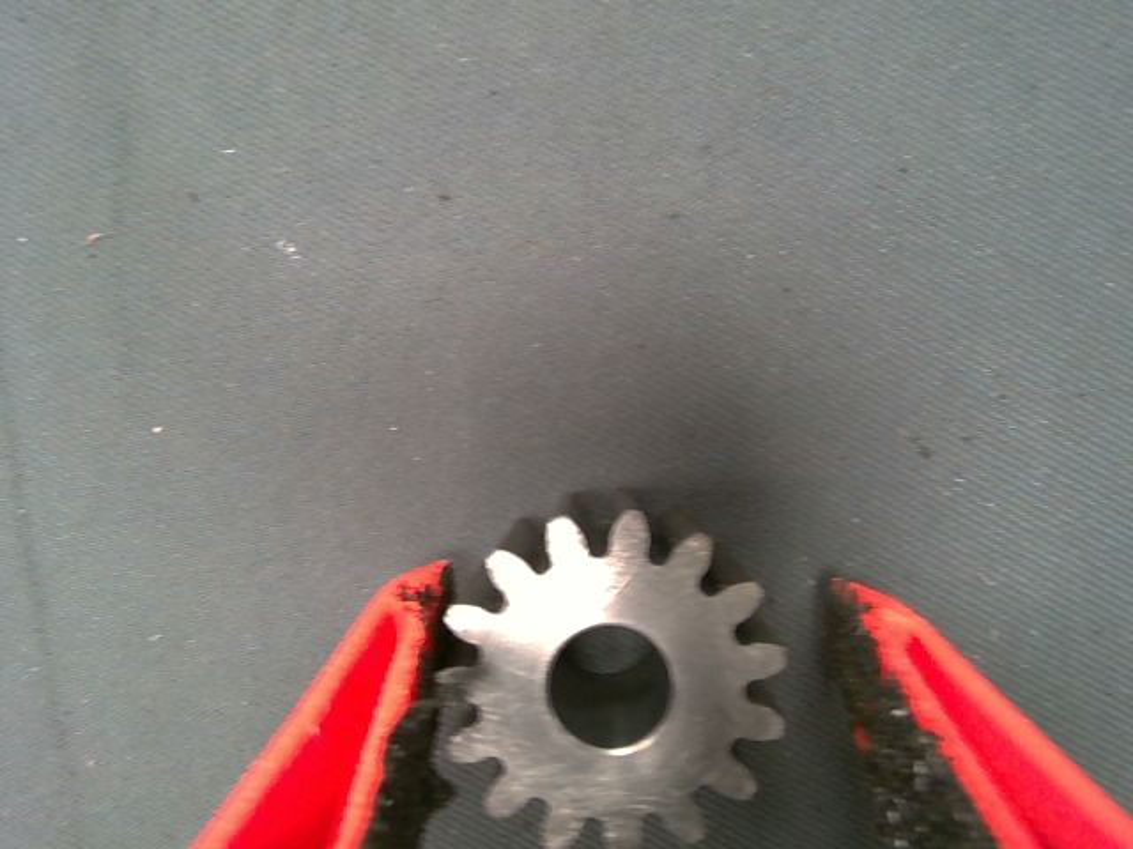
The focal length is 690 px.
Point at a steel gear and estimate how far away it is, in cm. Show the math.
Position in the image: (620, 786)
Edges: (463, 685), (775, 673)
Span in pixels = √((775 - 463)² + (685 - 673)²) = 312 px
True span ≈ 3.8 cm
Depth = focal length · true span / span in pixels = 690 · 3.8 / 312 = 8.4 cm
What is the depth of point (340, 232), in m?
0.107
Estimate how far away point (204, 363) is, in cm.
10.8
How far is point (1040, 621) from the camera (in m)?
0.107
